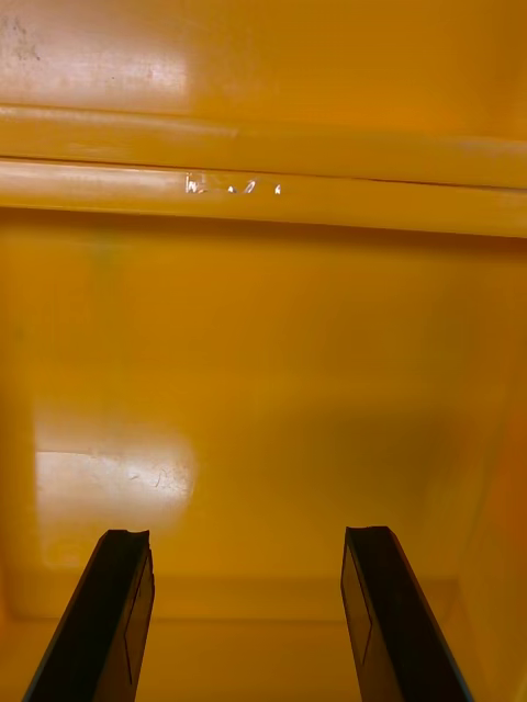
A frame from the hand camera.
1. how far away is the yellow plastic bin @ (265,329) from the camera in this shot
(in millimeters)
224mm
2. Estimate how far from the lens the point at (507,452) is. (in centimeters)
24.8cm
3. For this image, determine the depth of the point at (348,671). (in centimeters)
27.3cm
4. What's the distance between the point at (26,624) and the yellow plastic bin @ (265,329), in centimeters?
25.6cm
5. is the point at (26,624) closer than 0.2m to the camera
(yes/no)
no
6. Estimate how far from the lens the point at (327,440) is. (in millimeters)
247mm
